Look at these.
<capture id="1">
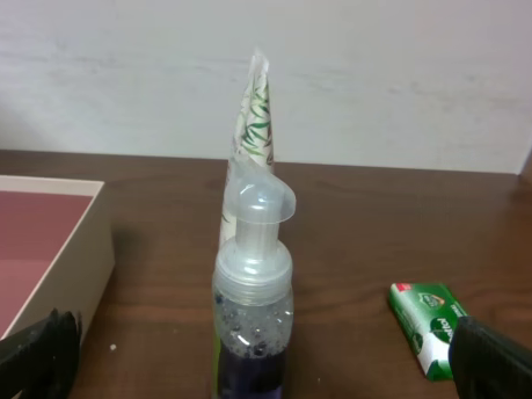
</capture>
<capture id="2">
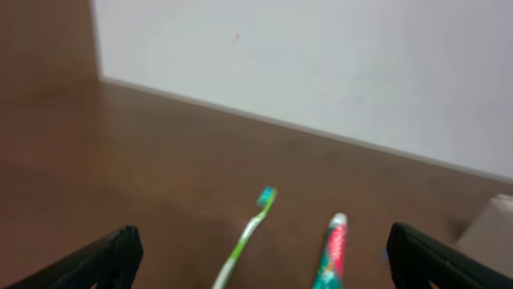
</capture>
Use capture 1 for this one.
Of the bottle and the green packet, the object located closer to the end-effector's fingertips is the bottle.
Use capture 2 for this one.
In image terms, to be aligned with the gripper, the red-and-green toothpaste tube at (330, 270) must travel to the left.
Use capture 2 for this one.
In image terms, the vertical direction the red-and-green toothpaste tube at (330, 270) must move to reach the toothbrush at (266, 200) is up.
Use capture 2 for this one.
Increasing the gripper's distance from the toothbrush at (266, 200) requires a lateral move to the left.
